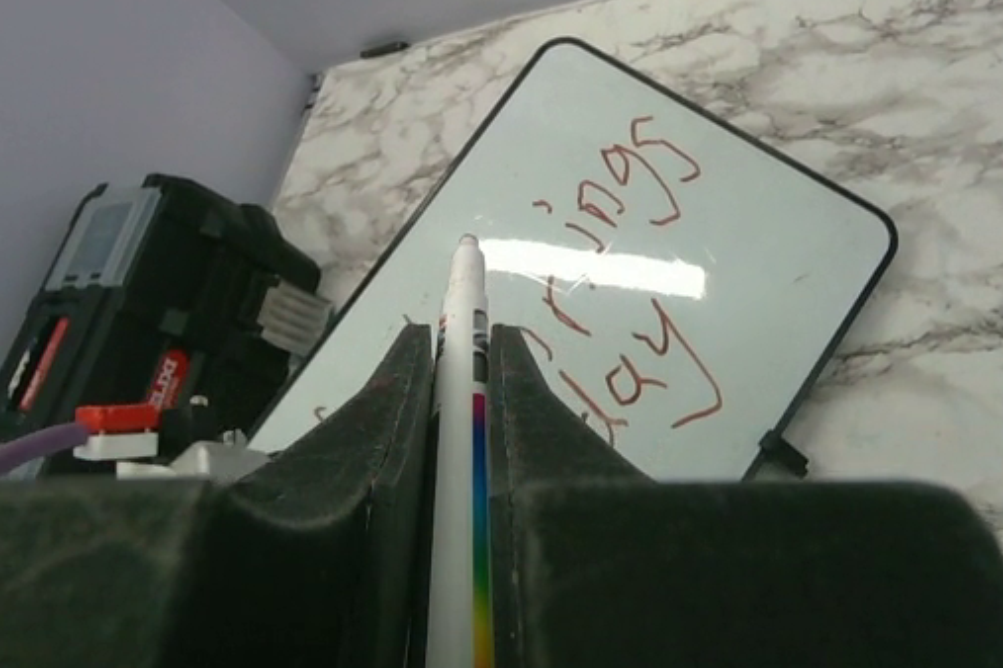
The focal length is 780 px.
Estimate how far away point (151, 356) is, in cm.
69.7
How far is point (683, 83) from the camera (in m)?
0.732
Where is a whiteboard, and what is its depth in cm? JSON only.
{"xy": [681, 273], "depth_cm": 54.5}
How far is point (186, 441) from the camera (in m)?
0.232
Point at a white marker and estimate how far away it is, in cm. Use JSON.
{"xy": [448, 655], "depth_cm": 8.8}
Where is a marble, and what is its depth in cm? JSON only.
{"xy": [936, 66], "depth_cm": 60.2}
